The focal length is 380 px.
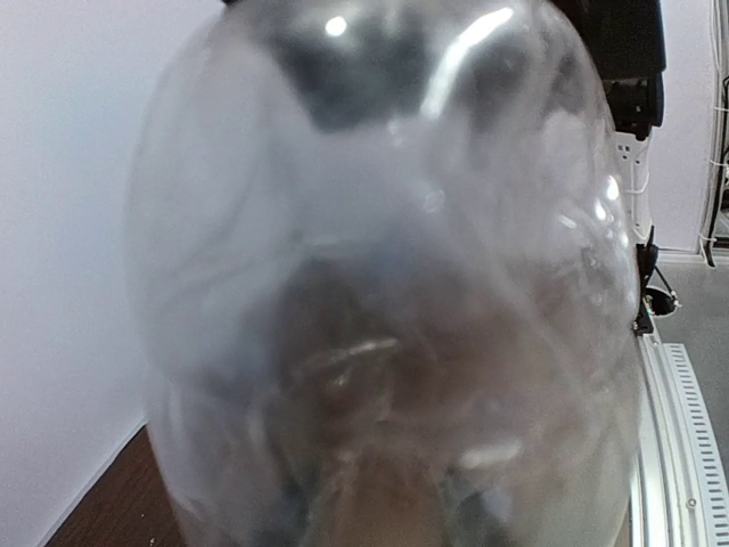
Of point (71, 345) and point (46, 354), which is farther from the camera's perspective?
point (71, 345)

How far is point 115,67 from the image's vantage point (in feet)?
1.55

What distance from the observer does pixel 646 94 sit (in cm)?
32.0

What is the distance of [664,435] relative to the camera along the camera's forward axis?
1.152 feet

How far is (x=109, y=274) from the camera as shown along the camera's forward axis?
20.37 inches

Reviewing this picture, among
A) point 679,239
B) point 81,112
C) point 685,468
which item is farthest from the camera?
point 679,239

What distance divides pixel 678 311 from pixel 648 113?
383 mm

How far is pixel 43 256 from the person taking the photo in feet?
1.33

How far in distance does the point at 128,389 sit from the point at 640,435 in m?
0.77

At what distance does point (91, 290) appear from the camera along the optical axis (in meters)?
0.49

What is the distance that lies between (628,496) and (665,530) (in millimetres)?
61

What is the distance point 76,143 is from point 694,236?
3.980 feet

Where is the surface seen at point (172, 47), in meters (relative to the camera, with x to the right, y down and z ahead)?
(-0.391, -0.461, 0.575)

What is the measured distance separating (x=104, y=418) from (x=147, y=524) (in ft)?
0.70

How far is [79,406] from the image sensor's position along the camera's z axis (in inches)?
17.85

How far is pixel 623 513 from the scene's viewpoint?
293mm

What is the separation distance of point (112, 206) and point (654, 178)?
1.02 metres

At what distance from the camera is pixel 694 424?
1.138 ft

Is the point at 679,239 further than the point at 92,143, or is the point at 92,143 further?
the point at 679,239

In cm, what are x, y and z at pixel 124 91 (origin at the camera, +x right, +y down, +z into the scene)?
(-42.6, -33.0, 50.2)

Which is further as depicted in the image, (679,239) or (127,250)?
(679,239)

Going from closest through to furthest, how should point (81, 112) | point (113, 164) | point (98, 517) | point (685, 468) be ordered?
point (685, 468)
point (98, 517)
point (81, 112)
point (113, 164)

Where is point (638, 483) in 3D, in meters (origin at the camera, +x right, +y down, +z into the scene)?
(0.292, 0.219, 0.315)
